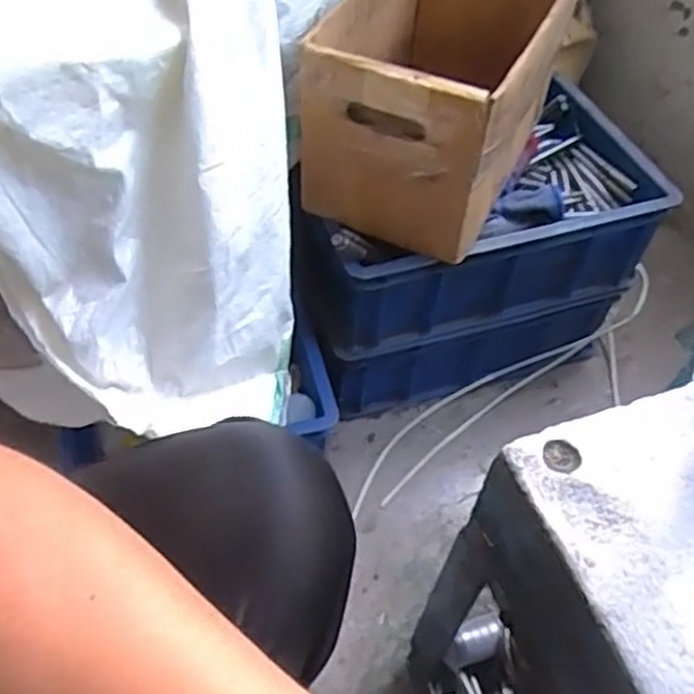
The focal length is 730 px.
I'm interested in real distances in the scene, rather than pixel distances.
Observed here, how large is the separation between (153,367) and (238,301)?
10.1 cm

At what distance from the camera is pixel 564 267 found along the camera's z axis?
862 mm

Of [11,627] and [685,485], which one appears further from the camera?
[685,485]

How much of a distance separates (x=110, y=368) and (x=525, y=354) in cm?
54.8

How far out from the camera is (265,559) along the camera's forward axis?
0.365 m

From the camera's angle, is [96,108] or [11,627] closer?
[11,627]

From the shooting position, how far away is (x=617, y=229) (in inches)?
32.49

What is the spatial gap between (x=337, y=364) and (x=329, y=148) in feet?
0.885

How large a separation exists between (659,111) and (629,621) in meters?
1.120

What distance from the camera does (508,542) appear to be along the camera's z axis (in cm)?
47.0

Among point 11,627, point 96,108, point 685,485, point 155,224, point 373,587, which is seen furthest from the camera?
point 373,587

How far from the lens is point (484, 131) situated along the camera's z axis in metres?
0.624

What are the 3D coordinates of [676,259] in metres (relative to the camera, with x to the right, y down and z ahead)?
(0.532, -0.148, 1.211)

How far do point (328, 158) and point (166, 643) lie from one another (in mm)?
537

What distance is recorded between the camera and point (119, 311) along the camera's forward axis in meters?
0.646

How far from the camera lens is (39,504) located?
32.4cm

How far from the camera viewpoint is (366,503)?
0.905 meters

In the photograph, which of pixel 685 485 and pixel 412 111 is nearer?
pixel 685 485

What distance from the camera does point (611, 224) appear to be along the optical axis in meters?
0.819

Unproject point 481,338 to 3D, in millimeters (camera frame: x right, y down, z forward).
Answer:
(162, -14, 906)

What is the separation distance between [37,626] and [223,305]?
0.377 metres

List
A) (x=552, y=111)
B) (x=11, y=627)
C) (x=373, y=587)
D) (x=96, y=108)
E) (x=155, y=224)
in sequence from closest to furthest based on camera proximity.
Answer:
(x=11, y=627)
(x=96, y=108)
(x=155, y=224)
(x=373, y=587)
(x=552, y=111)

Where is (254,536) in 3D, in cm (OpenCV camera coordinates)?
(-4.7, 9.3, 36.9)
